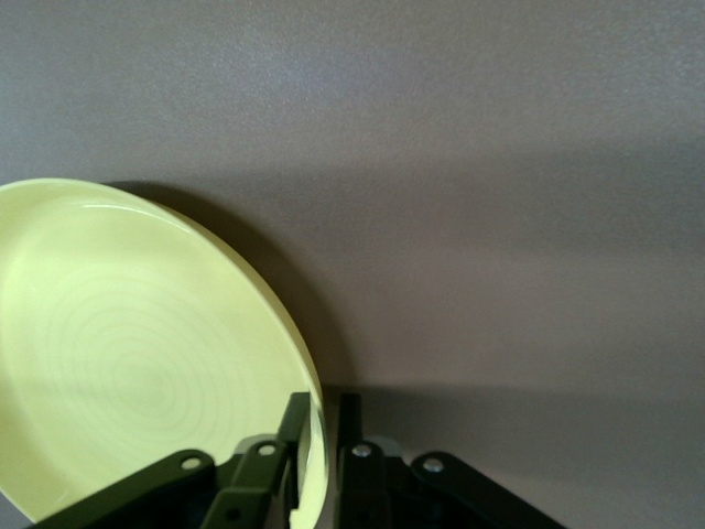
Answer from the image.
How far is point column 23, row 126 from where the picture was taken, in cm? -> 15.8 cm
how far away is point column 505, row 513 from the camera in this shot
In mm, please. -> 93 mm
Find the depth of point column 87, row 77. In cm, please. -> 14.6 cm
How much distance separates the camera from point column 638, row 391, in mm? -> 132 mm
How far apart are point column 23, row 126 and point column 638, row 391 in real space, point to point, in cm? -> 23.3 cm
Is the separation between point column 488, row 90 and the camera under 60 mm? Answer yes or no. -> no
